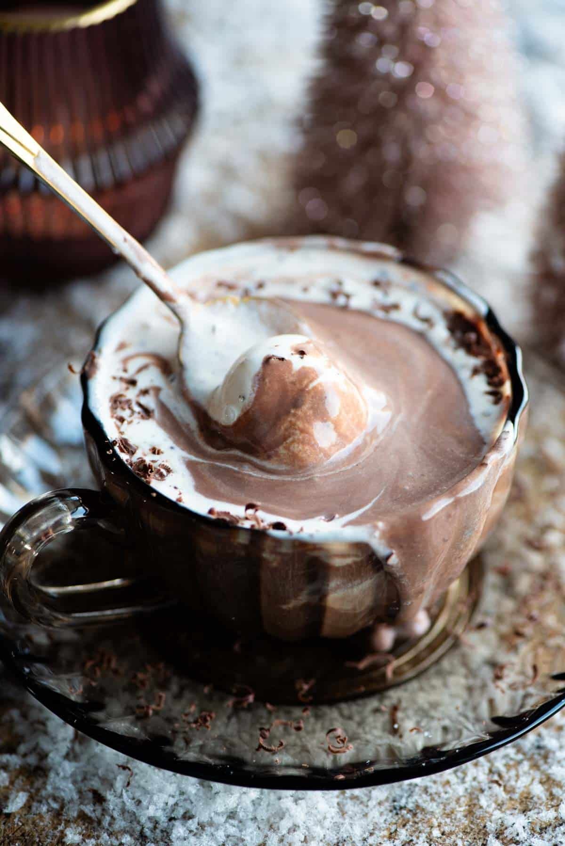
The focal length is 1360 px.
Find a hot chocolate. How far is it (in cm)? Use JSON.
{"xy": [319, 411], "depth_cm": 25.4}
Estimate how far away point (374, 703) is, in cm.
26.5
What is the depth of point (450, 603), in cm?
28.5
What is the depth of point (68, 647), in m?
0.273
